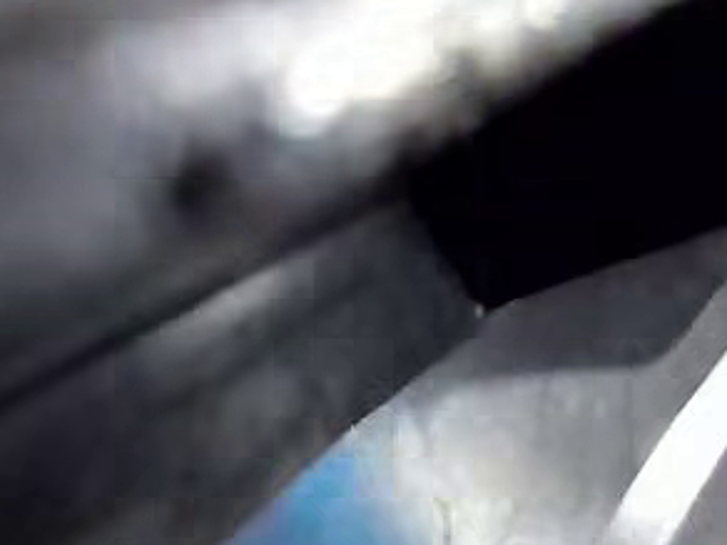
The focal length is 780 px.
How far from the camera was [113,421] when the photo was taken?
0.088 metres

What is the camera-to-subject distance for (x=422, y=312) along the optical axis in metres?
0.079

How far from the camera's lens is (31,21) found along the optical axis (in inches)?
3.84

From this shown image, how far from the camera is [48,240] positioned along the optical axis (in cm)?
8.9

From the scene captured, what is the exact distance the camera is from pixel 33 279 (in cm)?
8.8

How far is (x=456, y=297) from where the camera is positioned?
3.21 inches
